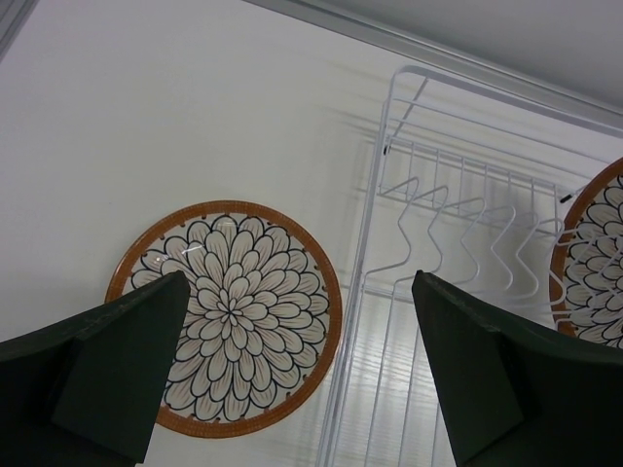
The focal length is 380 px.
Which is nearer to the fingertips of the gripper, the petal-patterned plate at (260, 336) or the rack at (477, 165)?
Pretty sure it's the petal-patterned plate.
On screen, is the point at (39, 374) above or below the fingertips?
The point at (39, 374) appears below the fingertips in the photo.
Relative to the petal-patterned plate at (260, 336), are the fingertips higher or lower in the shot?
In the shot, the fingertips appear higher than the petal-patterned plate at (260, 336).
